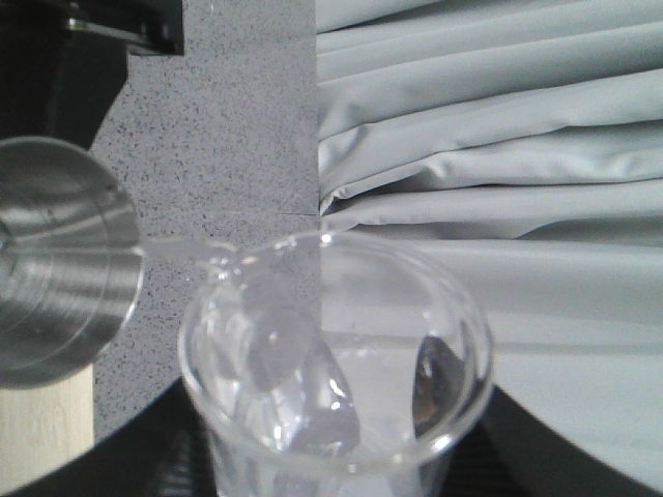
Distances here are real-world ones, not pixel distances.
Euclidean pixel (604, 179)–pixel (644, 130):
61 millimeters.
distance camera to pixel (387, 441):
92 millimeters.
pixel (644, 130) depth estimate:
462 millimeters.
